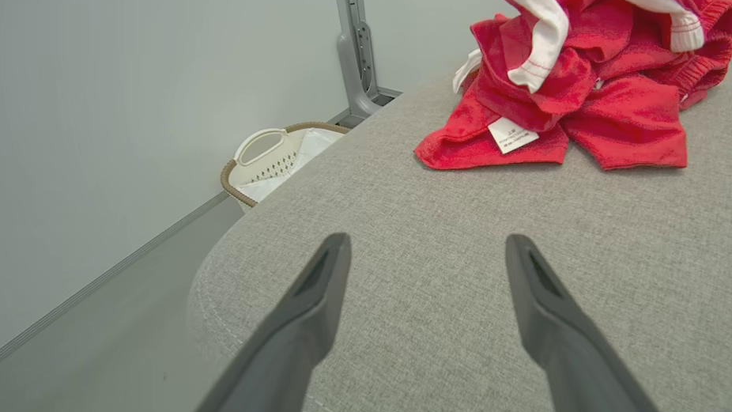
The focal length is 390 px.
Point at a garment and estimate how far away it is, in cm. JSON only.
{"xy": [590, 71], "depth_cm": 24.7}
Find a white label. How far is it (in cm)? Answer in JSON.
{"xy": [512, 134], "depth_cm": 25.7}
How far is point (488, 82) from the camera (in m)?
0.26
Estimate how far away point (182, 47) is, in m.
0.55
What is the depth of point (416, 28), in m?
0.83
